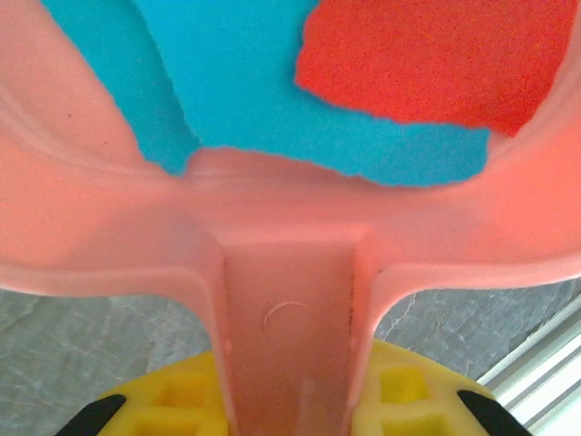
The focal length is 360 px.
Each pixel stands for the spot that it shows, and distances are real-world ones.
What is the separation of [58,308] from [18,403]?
0.076m

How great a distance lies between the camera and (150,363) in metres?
0.258

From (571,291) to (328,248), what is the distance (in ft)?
1.143

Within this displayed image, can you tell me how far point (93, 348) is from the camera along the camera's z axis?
0.821 feet

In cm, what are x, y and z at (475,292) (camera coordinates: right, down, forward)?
(15.6, 6.1, 29.2)

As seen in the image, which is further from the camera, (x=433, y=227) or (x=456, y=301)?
(x=456, y=301)

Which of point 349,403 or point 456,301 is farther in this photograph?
point 456,301

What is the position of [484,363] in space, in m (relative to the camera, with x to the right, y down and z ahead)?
(0.171, 0.125, 0.305)

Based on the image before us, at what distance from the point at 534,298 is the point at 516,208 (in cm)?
29.7

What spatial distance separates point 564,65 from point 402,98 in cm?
3.2

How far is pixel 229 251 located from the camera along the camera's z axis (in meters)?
0.060

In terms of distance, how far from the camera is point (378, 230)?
63mm

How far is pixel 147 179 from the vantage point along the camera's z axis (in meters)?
0.075

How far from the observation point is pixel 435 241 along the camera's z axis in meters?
0.062

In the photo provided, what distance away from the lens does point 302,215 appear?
6.6cm

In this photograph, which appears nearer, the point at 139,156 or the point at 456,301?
the point at 139,156

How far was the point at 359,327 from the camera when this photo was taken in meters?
0.062
